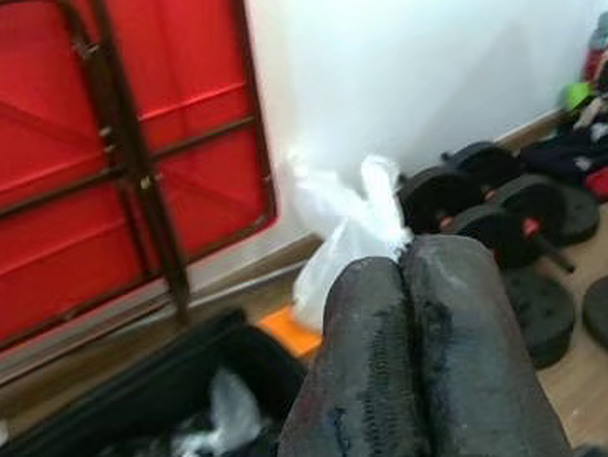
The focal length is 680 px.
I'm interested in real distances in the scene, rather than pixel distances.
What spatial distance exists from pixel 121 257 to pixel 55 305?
120mm

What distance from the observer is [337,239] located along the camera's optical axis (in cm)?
122.2

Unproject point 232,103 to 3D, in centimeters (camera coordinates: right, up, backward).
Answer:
(-11.5, 20.7, -111.6)

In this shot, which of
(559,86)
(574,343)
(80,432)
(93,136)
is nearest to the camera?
(80,432)

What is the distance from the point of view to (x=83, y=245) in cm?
108.7

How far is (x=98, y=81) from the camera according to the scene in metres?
0.935

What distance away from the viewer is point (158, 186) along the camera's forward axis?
1042 mm

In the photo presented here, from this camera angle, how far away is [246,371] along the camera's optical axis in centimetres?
97.0

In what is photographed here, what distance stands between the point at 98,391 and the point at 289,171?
22.73 inches

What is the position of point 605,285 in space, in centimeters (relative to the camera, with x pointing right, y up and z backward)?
(57.0, -10.9, -124.2)

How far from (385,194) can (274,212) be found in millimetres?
209

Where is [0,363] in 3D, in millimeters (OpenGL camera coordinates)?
(-461, -204, -1107)

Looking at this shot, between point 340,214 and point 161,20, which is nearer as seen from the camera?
point 161,20

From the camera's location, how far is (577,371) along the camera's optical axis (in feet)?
3.770

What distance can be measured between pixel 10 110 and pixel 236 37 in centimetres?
34.5

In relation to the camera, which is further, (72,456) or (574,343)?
(574,343)

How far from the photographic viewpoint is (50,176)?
3.309ft

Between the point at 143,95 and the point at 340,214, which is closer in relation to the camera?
the point at 143,95

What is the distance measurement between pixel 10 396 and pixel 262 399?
0.472m

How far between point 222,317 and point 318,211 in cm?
37.9

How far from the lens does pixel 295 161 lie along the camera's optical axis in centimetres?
132.0

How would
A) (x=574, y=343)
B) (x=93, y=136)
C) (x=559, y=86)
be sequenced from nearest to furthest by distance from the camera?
(x=93, y=136) < (x=574, y=343) < (x=559, y=86)

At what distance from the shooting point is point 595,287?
1.242 meters
